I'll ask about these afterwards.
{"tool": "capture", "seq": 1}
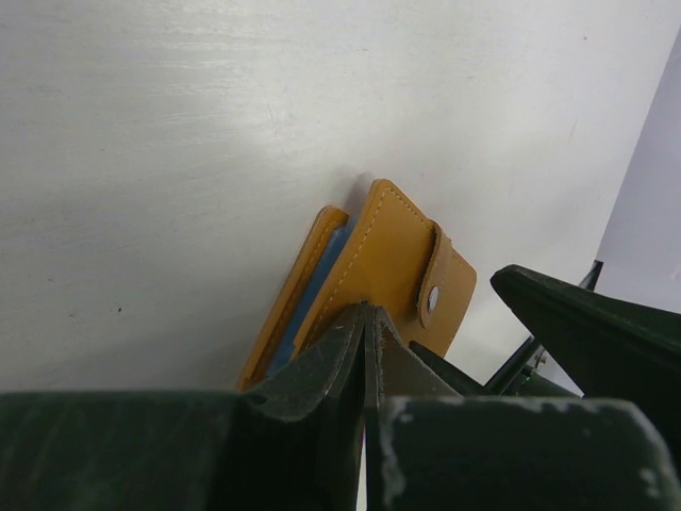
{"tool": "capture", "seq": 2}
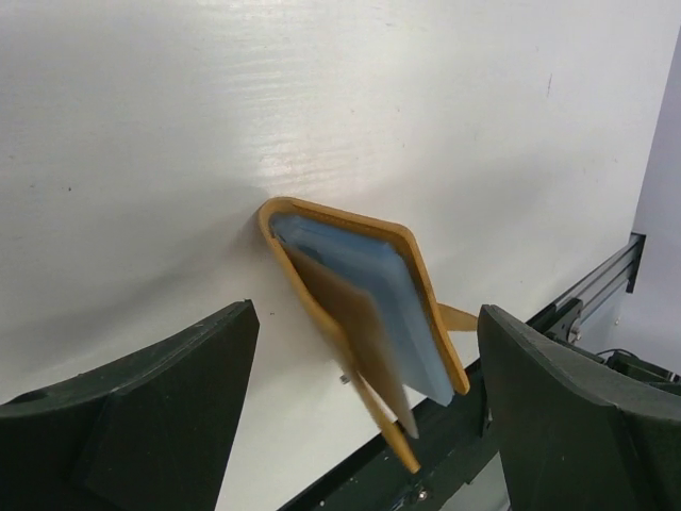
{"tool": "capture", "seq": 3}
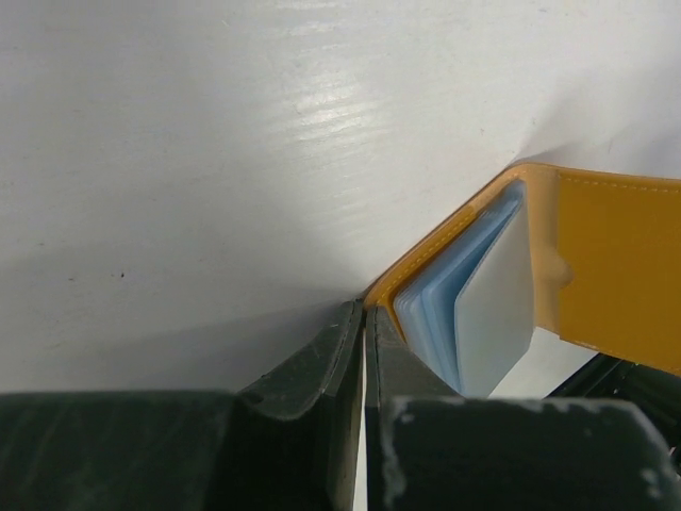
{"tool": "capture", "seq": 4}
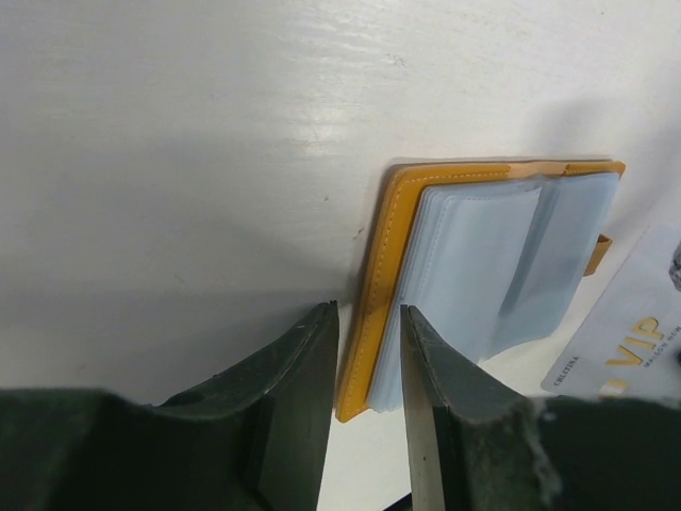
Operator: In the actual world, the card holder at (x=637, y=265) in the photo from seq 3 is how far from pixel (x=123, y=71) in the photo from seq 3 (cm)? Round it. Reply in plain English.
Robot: Just about 17 cm.
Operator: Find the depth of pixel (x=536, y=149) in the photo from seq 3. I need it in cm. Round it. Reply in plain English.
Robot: 18 cm.
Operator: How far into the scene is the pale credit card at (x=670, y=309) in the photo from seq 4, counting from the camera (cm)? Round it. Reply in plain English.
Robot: 15 cm.
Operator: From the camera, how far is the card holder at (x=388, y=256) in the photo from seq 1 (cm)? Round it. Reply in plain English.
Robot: Looks like 15 cm.
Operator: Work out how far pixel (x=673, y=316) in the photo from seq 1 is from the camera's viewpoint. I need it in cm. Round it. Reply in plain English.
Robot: Looks like 13 cm.
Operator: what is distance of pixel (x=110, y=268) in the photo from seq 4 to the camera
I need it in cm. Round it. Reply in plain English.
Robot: Estimated at 10 cm.
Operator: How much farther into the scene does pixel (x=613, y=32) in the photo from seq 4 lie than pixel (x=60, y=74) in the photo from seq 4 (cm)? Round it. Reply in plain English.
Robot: My estimate is 9 cm.
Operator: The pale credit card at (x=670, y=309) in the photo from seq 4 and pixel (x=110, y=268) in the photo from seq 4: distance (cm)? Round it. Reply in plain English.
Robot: 17 cm or so.
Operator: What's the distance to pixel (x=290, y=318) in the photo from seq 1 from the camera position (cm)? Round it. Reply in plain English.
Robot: The depth is 14 cm.
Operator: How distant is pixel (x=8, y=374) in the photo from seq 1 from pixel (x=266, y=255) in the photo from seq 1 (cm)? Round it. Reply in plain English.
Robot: It's about 6 cm.
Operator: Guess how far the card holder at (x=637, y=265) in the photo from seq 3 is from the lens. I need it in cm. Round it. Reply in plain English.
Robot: The depth is 16 cm.
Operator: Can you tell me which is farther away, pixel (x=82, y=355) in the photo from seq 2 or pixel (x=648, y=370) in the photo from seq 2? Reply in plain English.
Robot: Pixel (x=648, y=370) in the photo from seq 2 is the more distant one.
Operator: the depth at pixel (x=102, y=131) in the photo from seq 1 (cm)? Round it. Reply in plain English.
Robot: The camera is 9 cm from pixel (x=102, y=131) in the photo from seq 1.
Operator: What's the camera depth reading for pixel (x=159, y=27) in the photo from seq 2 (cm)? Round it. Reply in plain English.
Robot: 15 cm, roughly.
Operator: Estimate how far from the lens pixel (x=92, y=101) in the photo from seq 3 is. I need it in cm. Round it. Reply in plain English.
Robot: That's 9 cm.
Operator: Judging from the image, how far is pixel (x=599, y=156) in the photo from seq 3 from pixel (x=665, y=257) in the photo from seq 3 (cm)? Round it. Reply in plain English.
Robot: Roughly 8 cm.
